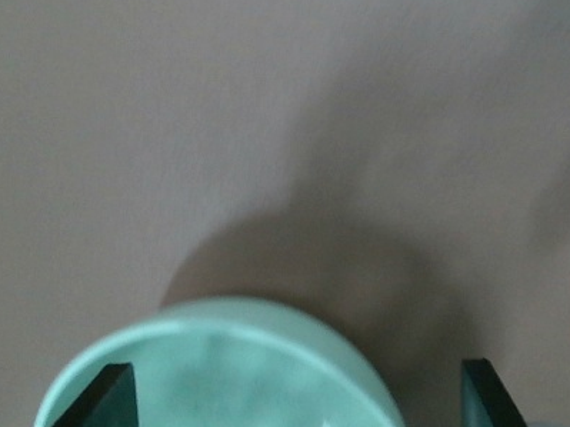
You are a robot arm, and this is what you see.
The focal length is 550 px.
(1) Does the green bowl at pixel [235, 420] fall at a range of less than 50 cm from the camera? If it isn't there, say "NOT_FOUND".
Solution: yes
(2) what is distance of the point at [270, 133] to the camera
Solution: I'd say 20.6 cm.
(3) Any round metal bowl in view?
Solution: no
